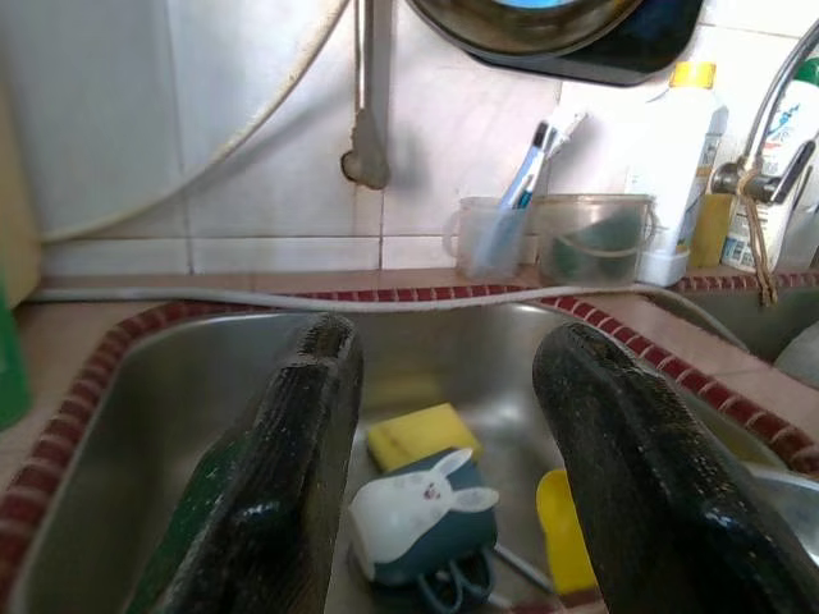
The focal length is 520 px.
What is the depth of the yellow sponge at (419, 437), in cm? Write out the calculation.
Actual size ≈ 9.9 cm
Endpoints: (367, 445), (470, 430)
Size in the image = sqrt((470 - 367)^2 + (445 - 430)^2) = 104 px
Distance from the camera = focal length * actual size / size in the image = 520 * 9.9 / 104 = 49.5 cm
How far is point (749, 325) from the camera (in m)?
0.637
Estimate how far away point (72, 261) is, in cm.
45.1
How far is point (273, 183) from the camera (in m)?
0.485
